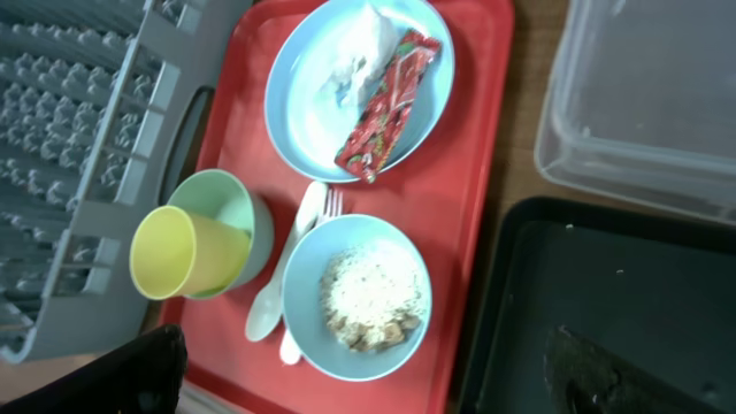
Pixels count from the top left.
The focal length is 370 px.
1. Would the black tray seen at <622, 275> remain out ahead of the end effector after it moves 300 mm forward? (Y/N)
N.
2. Ignoring left-right and up-down, how far ahead of the fingers along the gripper's axis is the white utensil seen at <265, 315>?
The white utensil seen at <265, 315> is 197 mm ahead.
3. Going 110 mm along the direction the fingers point: short of the light blue bowl seen at <351, 230> still? (Y/N)
Y.
